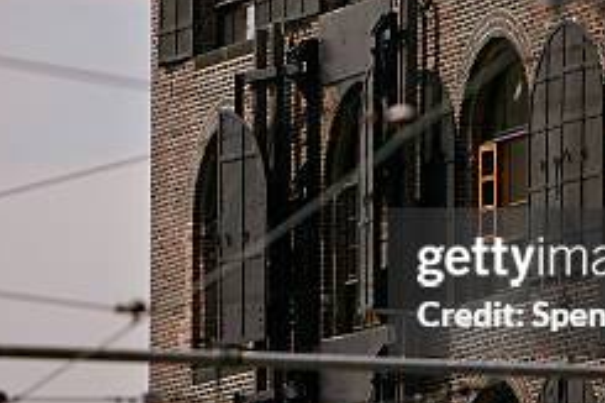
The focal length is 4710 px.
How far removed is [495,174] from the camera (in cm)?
5103

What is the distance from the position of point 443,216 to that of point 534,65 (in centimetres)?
246

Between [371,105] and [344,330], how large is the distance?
258 cm

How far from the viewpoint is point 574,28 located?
162 ft

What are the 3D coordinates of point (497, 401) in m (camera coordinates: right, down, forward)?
(2.12, 2.18, 51.33)

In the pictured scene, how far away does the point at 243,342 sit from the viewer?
55.5m

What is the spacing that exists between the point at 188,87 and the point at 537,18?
861 cm

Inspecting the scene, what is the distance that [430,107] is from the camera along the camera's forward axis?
52.5m

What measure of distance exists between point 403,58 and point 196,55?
5291 millimetres

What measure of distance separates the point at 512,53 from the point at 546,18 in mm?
1189

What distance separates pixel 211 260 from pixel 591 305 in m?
9.17

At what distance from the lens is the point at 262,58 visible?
5613cm

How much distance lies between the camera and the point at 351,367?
3145 centimetres

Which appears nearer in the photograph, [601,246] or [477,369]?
[477,369]

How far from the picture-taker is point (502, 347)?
5066cm

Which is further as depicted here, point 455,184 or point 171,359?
point 455,184

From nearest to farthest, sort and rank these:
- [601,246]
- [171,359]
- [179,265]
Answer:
[171,359], [601,246], [179,265]

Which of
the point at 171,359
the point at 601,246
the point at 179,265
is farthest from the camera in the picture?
the point at 179,265

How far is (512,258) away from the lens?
166 feet

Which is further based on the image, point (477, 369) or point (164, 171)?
point (164, 171)

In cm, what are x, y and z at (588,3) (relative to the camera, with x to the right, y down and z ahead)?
(298, -205, 4901)

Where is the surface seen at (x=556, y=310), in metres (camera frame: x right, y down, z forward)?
(2.66, 1.14, 49.40)

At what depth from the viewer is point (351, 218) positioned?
53.9 metres
